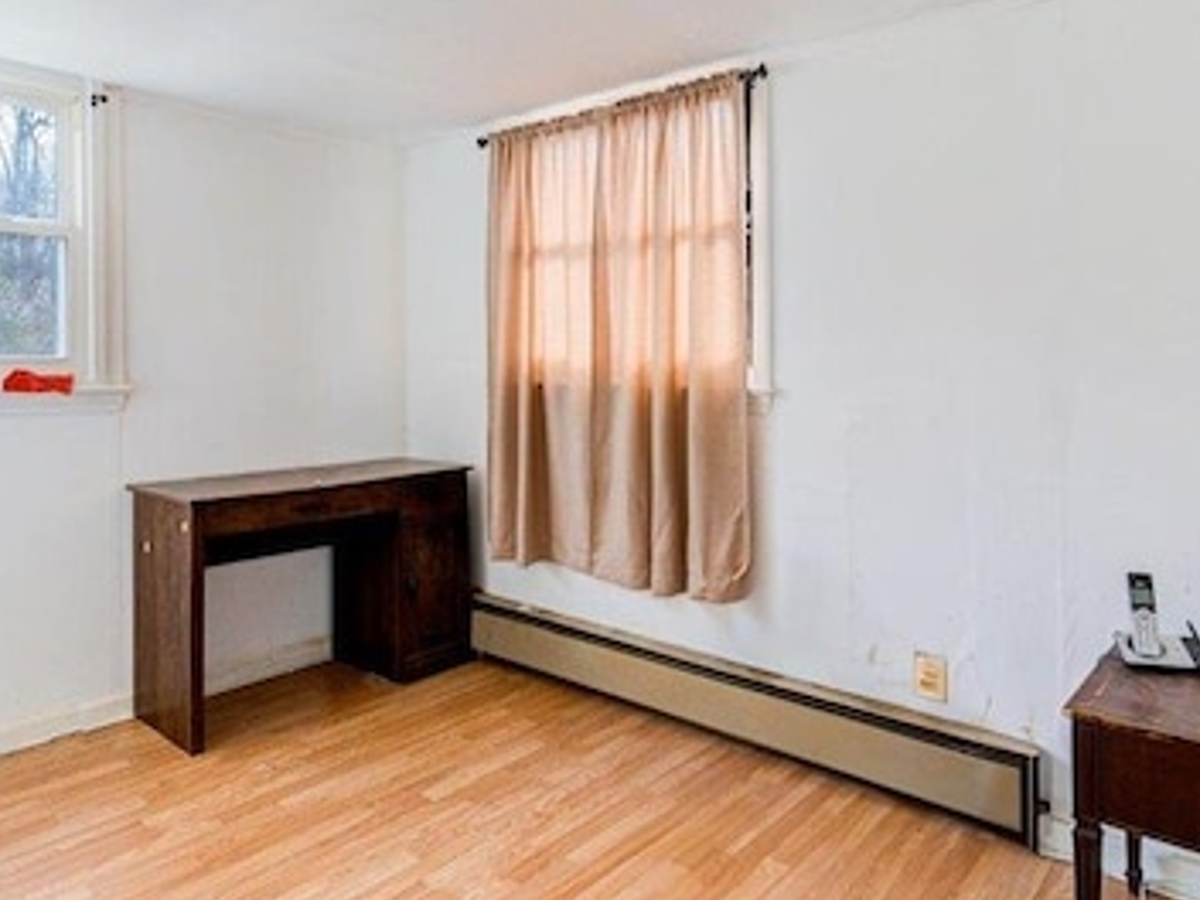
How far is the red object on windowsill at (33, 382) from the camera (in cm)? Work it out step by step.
Opposite edges: (0, 381), (75, 383)
Actual size ≈ 24.2 cm
Apparent size = √((75 - 0)² + (383 - 381)²) = 75 px
Focal length ≈ 860 px
Distance = focal length × actual size / apparent size = 860 × 24.2 / 75 = 277.5 cm
